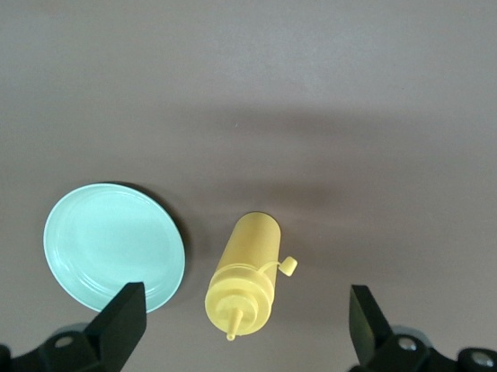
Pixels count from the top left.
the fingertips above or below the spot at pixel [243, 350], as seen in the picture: Above
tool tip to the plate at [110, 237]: 39 cm
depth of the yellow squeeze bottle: 31 cm
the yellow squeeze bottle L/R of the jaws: Left
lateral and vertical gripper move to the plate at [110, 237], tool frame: 21 cm to the left, then 8 cm down
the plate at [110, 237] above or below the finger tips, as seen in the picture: Above
